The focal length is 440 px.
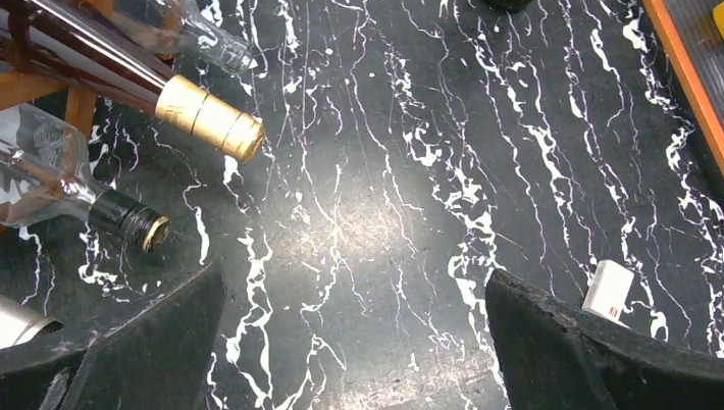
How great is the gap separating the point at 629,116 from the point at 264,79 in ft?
1.315

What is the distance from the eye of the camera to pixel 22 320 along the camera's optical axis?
0.215 metres

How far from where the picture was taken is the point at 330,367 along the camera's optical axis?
0.385 metres

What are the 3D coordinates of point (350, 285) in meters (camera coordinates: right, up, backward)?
(-0.011, -0.074, -0.403)

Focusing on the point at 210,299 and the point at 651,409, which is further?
the point at 210,299

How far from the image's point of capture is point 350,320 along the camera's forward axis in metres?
0.396

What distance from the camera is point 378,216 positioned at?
42.2cm

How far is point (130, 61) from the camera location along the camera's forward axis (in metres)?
0.266

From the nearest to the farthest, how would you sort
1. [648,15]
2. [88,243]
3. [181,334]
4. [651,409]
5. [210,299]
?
[651,409], [181,334], [210,299], [88,243], [648,15]

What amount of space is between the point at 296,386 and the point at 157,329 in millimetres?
308

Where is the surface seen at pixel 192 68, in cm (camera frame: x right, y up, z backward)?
(-16.2, 13.0, -42.3)

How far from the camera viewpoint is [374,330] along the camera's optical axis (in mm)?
398

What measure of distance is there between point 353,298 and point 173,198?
18.5cm

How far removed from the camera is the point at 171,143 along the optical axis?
0.405m

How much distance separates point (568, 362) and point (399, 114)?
38.0 centimetres

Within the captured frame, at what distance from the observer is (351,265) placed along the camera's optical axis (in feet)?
1.337

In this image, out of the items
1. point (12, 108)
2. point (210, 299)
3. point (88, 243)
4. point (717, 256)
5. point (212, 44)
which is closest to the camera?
point (210, 299)

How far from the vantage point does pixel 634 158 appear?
48.5 centimetres

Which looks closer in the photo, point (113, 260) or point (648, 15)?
point (113, 260)

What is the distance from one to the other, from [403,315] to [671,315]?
0.287 meters

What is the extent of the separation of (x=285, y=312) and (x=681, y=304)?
409mm

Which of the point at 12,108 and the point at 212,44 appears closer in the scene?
the point at 12,108

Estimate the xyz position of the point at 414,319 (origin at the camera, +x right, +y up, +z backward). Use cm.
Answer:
(4.9, -10.7, -40.6)
